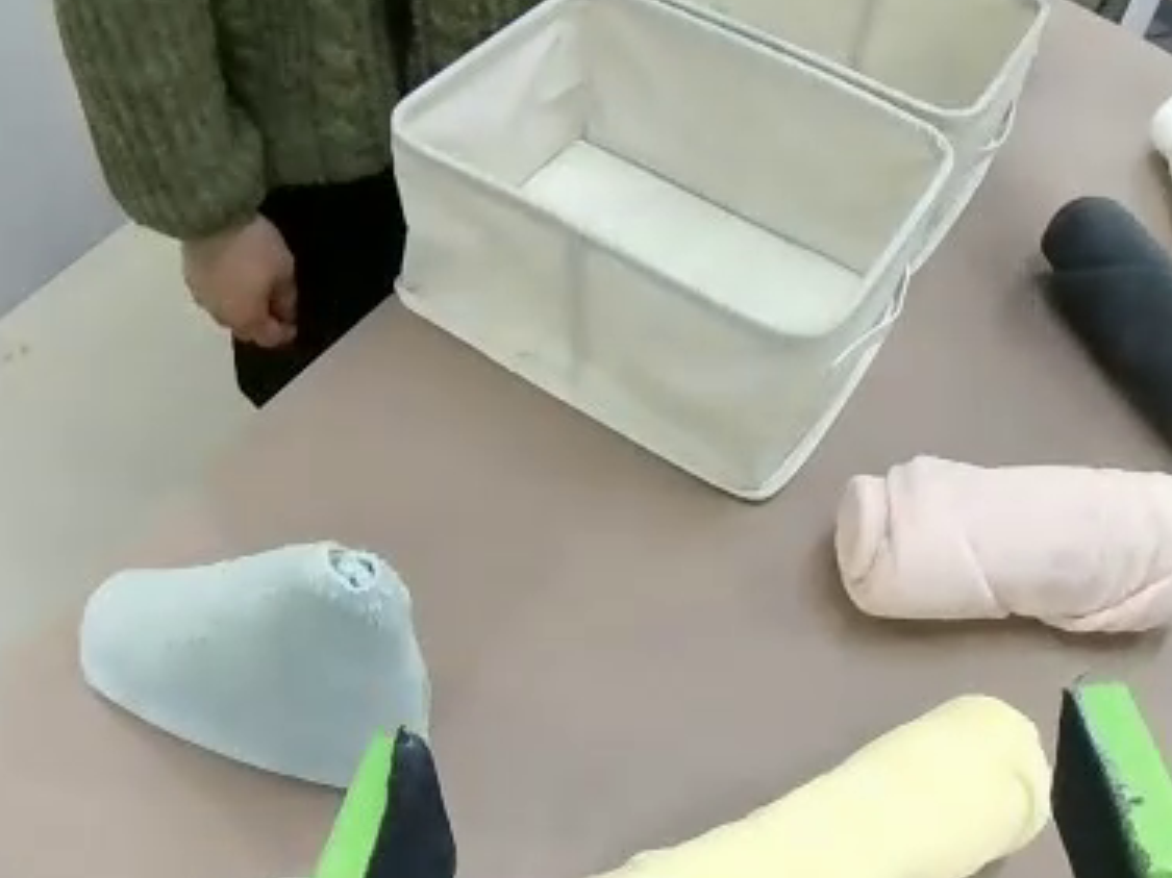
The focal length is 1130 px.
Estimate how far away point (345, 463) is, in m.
0.635
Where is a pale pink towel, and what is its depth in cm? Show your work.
Position in the image: (1076, 548)
Endpoints: (1019, 613), (1029, 467)
Apparent span = √((1029 − 1019)² + (613 − 467)²) = 146 px
True span ≈ 8.0 cm
Depth = focal length × true span / apparent span = 1130 × 8.0 / 146 = 61.9 cm
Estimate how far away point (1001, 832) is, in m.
0.485
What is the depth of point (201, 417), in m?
1.701
